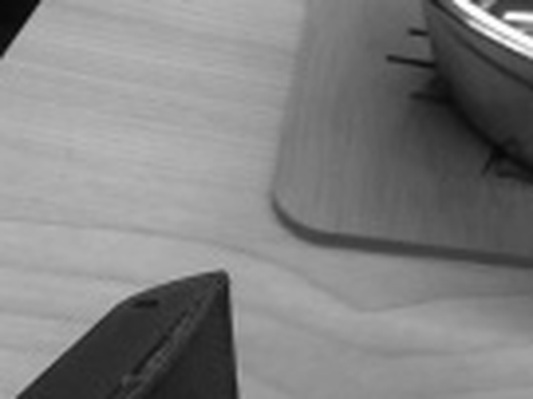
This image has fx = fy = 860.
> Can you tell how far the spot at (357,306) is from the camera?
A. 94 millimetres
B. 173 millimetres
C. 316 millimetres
B
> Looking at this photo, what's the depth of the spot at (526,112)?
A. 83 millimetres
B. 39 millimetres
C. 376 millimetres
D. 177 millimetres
D
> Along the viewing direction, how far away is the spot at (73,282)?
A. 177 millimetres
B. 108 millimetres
A
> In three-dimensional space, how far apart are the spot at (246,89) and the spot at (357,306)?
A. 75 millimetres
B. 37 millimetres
A
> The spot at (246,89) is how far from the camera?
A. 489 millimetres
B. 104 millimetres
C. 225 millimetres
C
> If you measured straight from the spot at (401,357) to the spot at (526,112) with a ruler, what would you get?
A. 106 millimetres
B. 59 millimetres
B
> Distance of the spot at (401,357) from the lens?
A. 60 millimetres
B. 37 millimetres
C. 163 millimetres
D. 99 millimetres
C
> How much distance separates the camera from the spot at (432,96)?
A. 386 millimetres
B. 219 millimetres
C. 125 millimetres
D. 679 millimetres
B
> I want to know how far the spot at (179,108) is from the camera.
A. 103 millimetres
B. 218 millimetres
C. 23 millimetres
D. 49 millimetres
B
